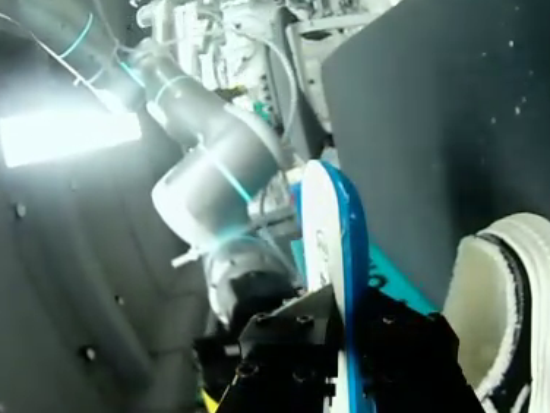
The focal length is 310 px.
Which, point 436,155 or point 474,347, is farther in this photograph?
point 436,155

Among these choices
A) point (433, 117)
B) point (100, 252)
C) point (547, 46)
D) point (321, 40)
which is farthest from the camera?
point (100, 252)

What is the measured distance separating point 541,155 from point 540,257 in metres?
0.060

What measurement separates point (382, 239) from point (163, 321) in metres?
4.322

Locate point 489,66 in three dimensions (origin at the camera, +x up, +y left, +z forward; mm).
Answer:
(90, -134, 149)

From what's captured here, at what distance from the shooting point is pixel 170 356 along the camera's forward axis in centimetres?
359.5

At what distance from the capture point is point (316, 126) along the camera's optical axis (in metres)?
1.245

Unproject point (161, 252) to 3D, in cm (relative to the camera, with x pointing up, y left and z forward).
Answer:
(-75.7, 186.9, 477.7)

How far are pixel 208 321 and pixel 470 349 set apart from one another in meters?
4.524

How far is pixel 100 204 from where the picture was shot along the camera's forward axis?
3456mm

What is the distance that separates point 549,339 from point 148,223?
4988 mm

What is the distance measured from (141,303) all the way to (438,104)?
4301 mm

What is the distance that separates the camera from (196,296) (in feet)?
15.355

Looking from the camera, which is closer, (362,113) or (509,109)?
(509,109)

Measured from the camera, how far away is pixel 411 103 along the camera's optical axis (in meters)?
0.276

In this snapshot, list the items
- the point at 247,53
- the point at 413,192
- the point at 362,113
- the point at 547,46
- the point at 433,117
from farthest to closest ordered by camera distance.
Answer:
the point at 247,53
the point at 362,113
the point at 413,192
the point at 433,117
the point at 547,46

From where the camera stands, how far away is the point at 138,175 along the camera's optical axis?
4564 millimetres

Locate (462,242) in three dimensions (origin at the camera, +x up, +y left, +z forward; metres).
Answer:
(-0.025, -0.116, 0.167)

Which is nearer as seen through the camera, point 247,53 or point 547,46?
point 547,46

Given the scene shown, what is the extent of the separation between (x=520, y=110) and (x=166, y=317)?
186.25 inches

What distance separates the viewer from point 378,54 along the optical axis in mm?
320

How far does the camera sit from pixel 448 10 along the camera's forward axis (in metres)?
0.167

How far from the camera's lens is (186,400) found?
307.6cm
